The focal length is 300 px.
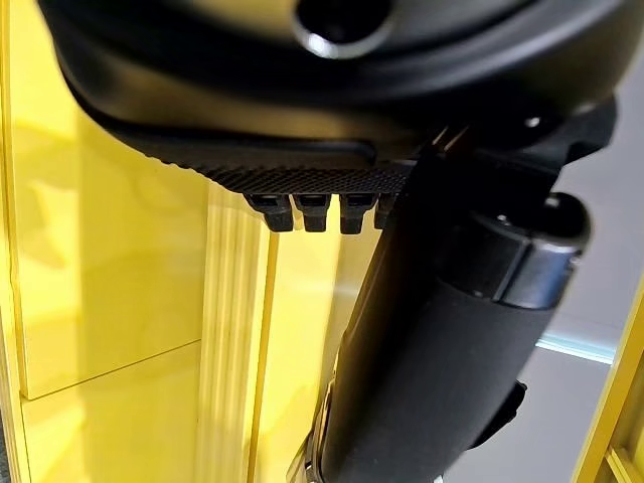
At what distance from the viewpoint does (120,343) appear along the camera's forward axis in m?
0.494

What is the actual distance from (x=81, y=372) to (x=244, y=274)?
43.3 centimetres

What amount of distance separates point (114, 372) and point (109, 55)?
0.602 m

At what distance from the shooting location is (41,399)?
43.3 cm

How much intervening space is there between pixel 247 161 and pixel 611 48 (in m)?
0.063

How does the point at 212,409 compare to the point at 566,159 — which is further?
the point at 212,409

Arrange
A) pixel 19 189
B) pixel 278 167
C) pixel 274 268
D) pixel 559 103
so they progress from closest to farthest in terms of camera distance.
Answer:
pixel 559 103
pixel 278 167
pixel 274 268
pixel 19 189

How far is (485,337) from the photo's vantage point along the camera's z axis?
0.063 metres

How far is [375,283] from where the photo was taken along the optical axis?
0.074m

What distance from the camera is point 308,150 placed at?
0.059m

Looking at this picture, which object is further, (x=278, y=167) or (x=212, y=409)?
(x=212, y=409)

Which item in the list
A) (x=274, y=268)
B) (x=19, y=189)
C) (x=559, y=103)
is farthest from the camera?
(x=19, y=189)

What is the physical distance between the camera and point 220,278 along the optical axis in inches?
9.33

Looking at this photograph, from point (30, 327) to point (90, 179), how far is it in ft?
0.700

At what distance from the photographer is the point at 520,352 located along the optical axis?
6.4 cm

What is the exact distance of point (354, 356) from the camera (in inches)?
3.30

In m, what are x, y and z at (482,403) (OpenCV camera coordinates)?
(0.034, 0.035, 0.071)

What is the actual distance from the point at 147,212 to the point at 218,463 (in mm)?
384

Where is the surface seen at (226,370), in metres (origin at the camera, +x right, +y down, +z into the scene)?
(-0.088, 0.094, 0.245)

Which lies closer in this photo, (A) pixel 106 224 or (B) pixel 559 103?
(B) pixel 559 103

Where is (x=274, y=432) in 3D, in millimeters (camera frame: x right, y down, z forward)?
(-52, 150, 257)

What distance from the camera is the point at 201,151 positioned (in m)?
0.061

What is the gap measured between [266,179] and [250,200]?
4.4 cm
